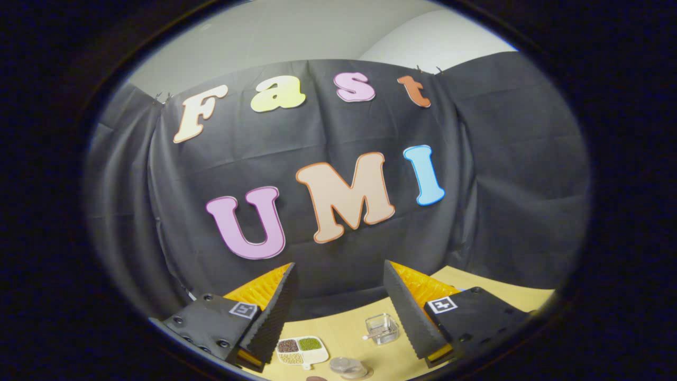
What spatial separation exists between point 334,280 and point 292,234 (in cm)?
25.6

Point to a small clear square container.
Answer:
[382,328]

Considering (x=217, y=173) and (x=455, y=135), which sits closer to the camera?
(x=217, y=173)

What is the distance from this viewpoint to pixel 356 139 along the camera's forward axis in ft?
2.063

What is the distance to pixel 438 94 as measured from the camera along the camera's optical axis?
0.822 m

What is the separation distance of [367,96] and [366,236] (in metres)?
0.697

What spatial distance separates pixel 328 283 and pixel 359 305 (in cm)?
20.5

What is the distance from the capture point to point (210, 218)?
48.1cm

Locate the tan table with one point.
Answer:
[492, 288]

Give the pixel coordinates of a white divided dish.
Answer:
(302, 350)

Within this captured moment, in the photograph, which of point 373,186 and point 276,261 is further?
point 373,186

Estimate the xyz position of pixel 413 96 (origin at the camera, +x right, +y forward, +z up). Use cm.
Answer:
(39.0, 74.8, 64.4)

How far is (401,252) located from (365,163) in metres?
0.442

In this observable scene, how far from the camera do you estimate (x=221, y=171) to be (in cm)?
50.1

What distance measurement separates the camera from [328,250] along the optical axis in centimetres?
58.5

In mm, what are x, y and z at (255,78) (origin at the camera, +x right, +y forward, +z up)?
(-405, 533, 627)

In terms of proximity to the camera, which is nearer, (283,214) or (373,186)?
(283,214)

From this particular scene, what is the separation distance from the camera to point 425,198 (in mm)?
704

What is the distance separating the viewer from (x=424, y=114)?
0.754 meters

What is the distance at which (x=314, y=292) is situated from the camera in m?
0.567
